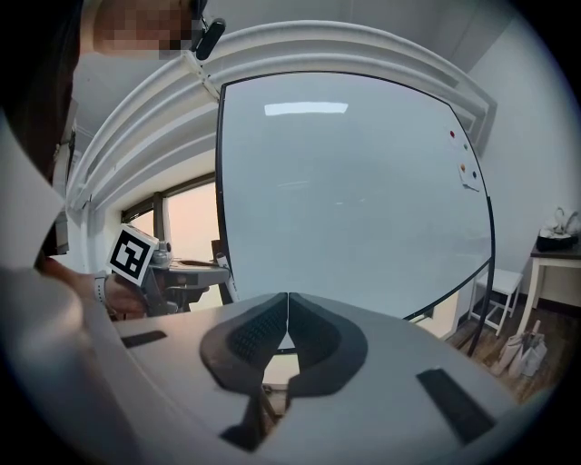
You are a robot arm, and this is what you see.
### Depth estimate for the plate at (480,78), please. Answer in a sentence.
I can't answer that: there isn't a plate in the photo.

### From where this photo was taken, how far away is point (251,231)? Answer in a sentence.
I'd estimate 31.4 centimeters.

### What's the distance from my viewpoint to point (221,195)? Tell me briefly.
31.7 centimeters, roughly.

